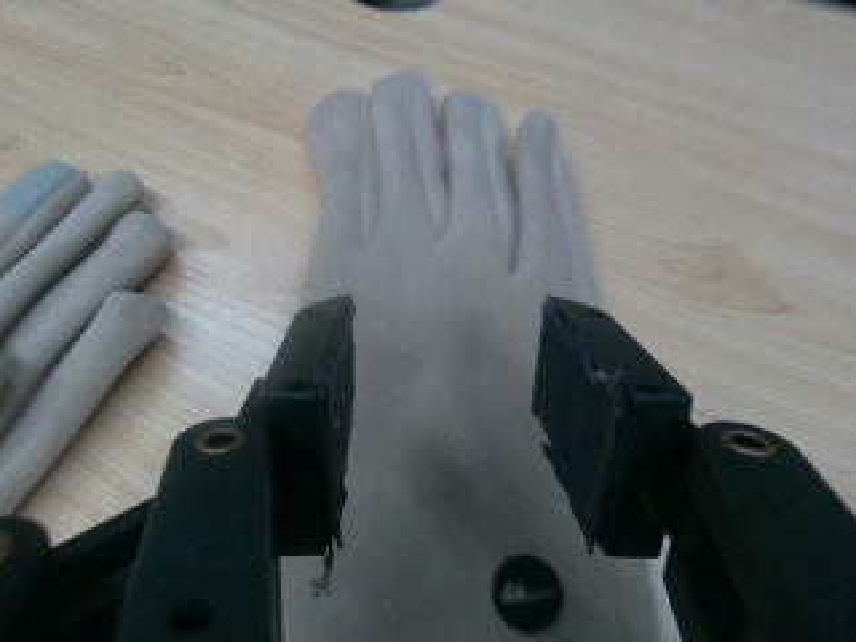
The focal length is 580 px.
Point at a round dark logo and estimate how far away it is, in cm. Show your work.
Position in the image: (525, 581)
Endpoints: (493, 593), (563, 593)
Apparent span = 563 - 493 = 70 px
Physical span ~ 1.5 cm
Depth = focal length * physical span / apparent span = 580 * 1.5 / 70 = 12.4 cm
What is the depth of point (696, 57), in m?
0.247
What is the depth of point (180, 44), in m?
0.241
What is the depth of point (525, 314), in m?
0.151
